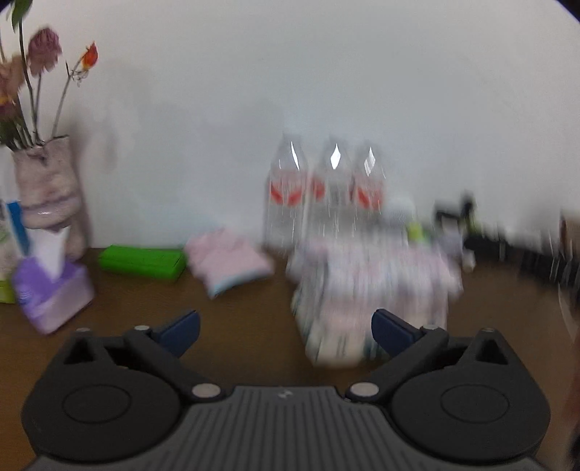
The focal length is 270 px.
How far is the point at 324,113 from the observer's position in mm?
443

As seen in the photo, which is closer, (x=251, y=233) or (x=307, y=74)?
(x=307, y=74)

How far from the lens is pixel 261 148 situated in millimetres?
462

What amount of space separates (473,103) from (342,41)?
0.329 meters

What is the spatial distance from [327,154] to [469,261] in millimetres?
398

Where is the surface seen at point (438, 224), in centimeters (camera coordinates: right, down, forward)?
(34.2, -4.4, 54.9)

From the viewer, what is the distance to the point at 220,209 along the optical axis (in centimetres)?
50.7

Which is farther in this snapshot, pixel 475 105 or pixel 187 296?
pixel 475 105

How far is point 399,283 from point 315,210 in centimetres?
25.2

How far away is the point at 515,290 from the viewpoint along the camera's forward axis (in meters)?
0.437

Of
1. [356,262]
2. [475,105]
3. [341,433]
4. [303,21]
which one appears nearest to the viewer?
[341,433]

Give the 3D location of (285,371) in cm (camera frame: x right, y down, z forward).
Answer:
(-0.2, 14.2, 28.1)

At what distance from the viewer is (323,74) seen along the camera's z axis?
406 mm

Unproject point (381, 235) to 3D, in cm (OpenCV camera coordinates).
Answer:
(18.7, -1.8, 52.0)

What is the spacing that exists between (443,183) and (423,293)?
0.392 meters

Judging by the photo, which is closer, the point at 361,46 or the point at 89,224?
the point at 361,46

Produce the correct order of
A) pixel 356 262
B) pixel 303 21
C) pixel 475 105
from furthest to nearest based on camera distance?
pixel 475 105 > pixel 303 21 > pixel 356 262

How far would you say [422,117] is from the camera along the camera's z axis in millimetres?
460

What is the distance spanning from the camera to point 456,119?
463 millimetres

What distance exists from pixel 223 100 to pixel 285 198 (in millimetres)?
205

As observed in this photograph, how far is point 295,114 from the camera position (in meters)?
0.439

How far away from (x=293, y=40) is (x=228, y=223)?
365mm

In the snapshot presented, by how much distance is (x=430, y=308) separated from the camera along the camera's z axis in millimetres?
287
